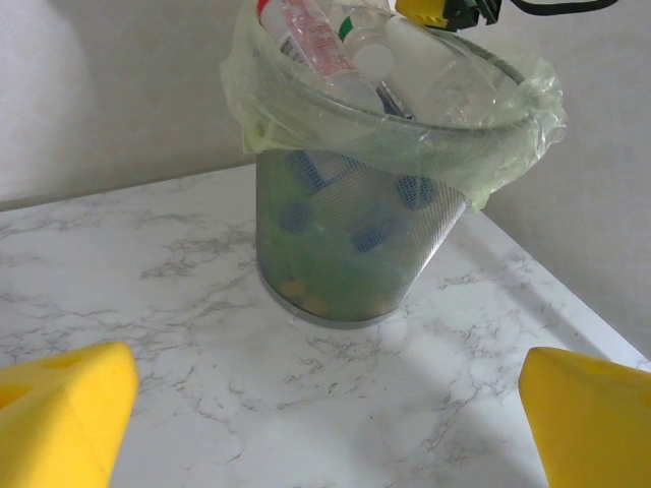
| distance from camera to the point at (219, 255) | 0.52 metres. |
| the bin @ (356, 244) z distance from camera | 0.38 metres. |
| the point at (363, 113) observed depth | 0.27 metres. |
| more distant of the point at (299, 253) / the point at (200, 116) | The point at (200, 116). |
| the bin @ (356, 244) to the point at (219, 255) dist | 0.22 metres. |
| far object the point at (572, 179) vs the point at (205, 375) | The point at (572, 179). |
| the point at (564, 251) depth from viewpoint | 0.66 metres. |
